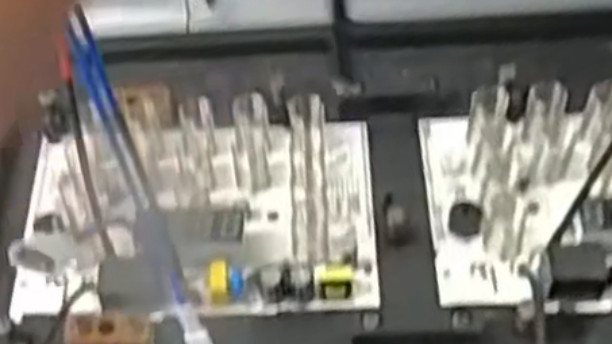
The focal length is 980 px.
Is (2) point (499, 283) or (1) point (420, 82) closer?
(2) point (499, 283)

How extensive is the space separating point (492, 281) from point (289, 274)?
0.07m

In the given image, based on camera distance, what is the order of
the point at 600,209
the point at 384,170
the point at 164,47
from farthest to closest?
the point at 164,47 > the point at 384,170 > the point at 600,209

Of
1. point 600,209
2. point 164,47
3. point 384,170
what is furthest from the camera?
point 164,47

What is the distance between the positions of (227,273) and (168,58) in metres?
0.12

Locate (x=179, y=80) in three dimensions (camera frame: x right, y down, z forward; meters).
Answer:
(-0.056, -0.040, 0.427)

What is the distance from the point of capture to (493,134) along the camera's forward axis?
0.39 meters

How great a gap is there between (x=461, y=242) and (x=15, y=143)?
0.19m

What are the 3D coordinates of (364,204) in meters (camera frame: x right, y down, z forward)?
(0.022, 0.013, 0.384)

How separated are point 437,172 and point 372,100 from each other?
4.4 cm

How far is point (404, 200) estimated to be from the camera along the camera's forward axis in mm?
387

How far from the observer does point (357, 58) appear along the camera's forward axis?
43.2 centimetres

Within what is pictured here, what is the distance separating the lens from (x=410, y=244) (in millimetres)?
374

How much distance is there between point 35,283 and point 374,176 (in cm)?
14.0

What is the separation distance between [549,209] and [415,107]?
2.79 inches

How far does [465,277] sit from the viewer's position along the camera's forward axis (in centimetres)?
36.4

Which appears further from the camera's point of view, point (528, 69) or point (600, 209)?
point (528, 69)

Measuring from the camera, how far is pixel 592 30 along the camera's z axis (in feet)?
1.39

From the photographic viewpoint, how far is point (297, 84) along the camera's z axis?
424 mm

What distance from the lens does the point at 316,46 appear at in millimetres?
438

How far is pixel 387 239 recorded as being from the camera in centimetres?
37.5

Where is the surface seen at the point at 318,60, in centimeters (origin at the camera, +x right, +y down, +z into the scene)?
(0.5, -4.9, 43.3)
